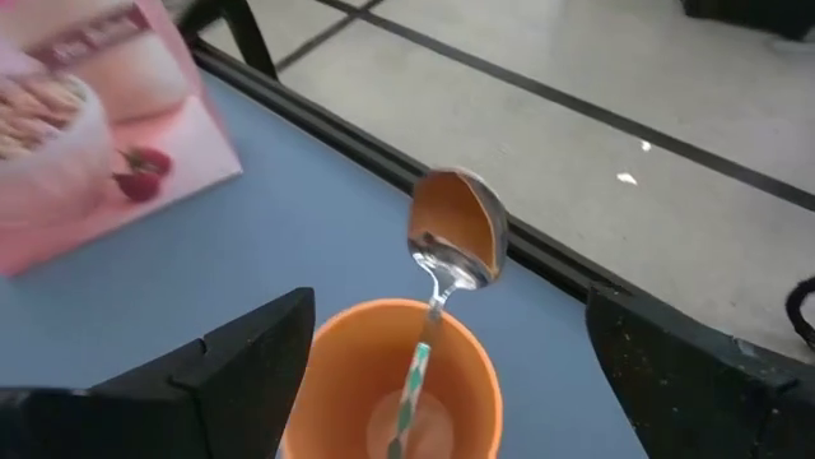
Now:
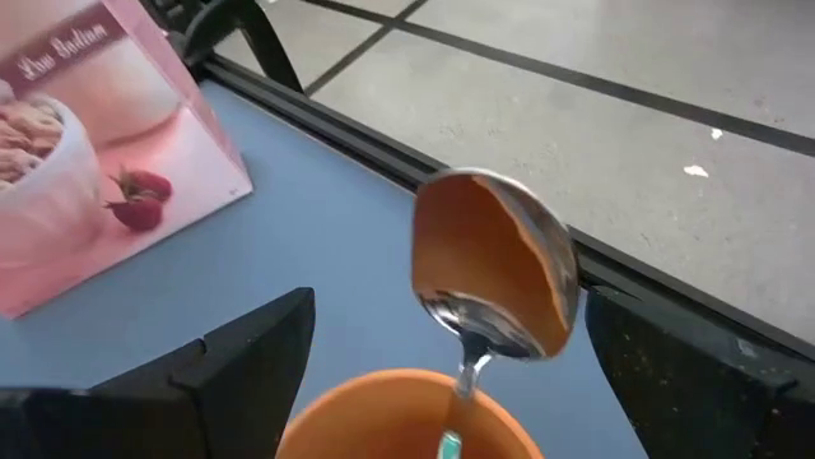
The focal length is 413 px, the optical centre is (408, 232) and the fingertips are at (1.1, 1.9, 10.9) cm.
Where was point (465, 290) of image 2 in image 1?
[443, 236]
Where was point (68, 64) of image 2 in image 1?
[97, 51]
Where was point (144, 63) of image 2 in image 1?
[164, 54]
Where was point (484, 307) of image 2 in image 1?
[453, 254]
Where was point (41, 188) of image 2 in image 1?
[54, 156]
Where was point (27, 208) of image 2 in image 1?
[38, 174]
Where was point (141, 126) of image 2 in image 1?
[153, 108]
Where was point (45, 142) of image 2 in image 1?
[66, 116]
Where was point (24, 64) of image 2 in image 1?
[60, 48]
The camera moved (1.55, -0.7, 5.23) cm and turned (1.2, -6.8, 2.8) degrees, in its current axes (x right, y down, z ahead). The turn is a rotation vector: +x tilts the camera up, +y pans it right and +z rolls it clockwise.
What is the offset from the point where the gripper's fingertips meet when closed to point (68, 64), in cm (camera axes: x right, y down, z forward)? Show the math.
Match in image 1: (97, 51)
Lens distortion: small
Without the rotation = (97, 51) rotated by (-1.2, 6.8, -2.8) degrees = (163, 88)
Parallax in x = 163 - 68 = 95 px
Pixels from centre = 163 - 408 = -245 px
Depth = (focal length * move right - pixels from centre * move ahead) / parallax = (413 * 1.55 - (-245) * 5.23) / 95 = (640.15 - (-1281.35)) / 95 = 1921.5 / 95 = 20.2 cm
Right of the camera ≈ -16.9 cm
Down from the camera ≈ -8.3 cm
From the fingertips = (right, down, depth) - fingertips = (-16.9, -8.3, 20.2) - (1.1, 1.9, 10.9) = (-18.0, -10.2, 9.3) cm
Would the fingertips close on that exact spot? no
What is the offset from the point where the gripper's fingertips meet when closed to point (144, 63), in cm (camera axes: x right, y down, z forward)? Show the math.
Match in image 1: (164, 54)
Lens distortion: small
Without the rotation = (164, 54) rotated by (-1.2, 6.8, -2.8) degrees = (220, 85)
Parallax in x = 220 - 144 = 76 px
Pixels from centre = 220 - 408 = -188 px
Depth = (focal length * move right - pixels from centre * move ahead) / parallax = (413 * 1.55 - (-188) * 5.23) / 76 = (640.15 - (-983.24)) / 76 = 1623.39 / 76 = 21.4 cm
Right of the camera ≈ -13.9 cm
Down from the camera ≈ -8.8 cm
From the fingertips = (right, down, depth) - fingertips = (-13.9, -8.8, 21.4) - (1.1, 1.9, 10.9) = (-15.0, -10.7, 10.5) cm
Would the fingertips close on that exact spot? no
